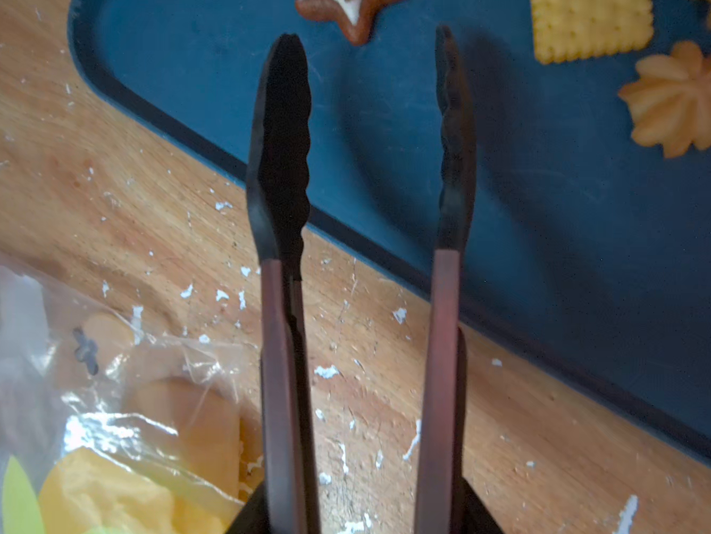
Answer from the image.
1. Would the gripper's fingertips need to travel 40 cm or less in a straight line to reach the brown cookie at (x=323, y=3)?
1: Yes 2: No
1
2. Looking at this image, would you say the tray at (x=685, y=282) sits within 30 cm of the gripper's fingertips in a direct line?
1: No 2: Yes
2
